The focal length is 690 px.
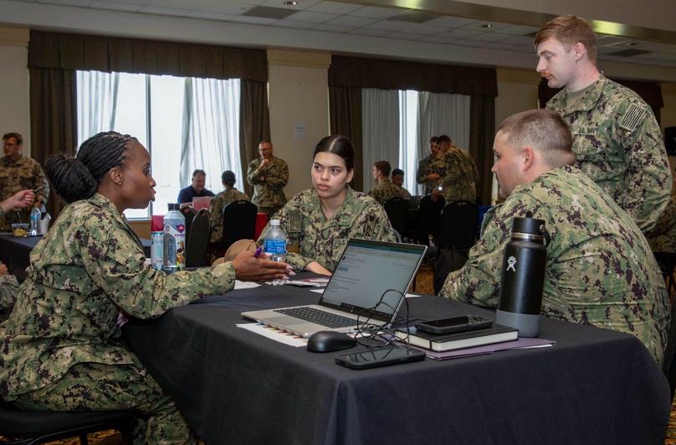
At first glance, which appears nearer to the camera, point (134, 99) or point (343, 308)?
point (343, 308)

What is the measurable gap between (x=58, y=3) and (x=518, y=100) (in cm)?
773

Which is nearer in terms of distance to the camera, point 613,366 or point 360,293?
point 613,366

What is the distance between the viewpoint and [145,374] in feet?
6.34

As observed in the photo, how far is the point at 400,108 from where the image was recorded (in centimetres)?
1147

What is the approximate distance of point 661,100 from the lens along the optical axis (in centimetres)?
1384

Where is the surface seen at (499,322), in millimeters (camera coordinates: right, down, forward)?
(343, 212, 1479)

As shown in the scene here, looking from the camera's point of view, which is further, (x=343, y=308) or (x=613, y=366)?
(x=343, y=308)

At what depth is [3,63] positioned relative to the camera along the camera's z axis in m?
8.30

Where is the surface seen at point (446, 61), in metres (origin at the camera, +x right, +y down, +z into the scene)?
(1.74, -2.58, 11.26)

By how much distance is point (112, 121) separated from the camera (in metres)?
9.22

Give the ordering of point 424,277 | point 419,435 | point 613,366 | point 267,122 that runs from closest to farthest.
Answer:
point 419,435 < point 613,366 < point 424,277 < point 267,122

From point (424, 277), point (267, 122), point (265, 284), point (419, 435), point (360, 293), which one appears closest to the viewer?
point (419, 435)

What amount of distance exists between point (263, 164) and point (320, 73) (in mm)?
1981

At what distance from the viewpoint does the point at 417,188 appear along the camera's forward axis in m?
11.8

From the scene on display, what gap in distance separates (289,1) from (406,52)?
3.03 m

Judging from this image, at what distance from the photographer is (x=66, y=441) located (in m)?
2.85

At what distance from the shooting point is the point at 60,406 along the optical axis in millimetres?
1792

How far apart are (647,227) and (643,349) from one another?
1.35 m

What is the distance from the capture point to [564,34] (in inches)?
104

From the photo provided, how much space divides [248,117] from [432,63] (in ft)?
11.0

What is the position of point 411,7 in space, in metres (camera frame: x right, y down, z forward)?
(0.79, -2.33, 7.58)

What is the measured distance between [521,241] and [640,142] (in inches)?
56.4
